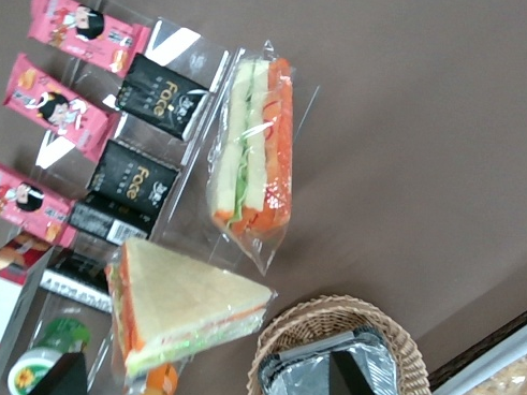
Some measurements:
Forward gap along the tool axis between gripper tips and the sandwich seen at column 181, row 306? -> About 15.3 centimeters
Would the gripper have to move left or right to meet the sandwich seen at column 181, row 306? -> Left
